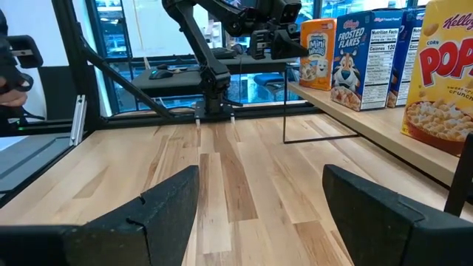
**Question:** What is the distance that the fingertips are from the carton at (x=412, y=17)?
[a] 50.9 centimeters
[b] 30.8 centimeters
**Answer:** b

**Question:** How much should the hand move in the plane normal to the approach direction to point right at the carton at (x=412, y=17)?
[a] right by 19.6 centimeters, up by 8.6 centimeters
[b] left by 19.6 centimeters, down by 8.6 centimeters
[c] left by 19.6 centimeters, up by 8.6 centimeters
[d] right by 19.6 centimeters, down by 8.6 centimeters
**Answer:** a

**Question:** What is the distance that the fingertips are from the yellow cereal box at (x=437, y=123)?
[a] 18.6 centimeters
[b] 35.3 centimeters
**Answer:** a

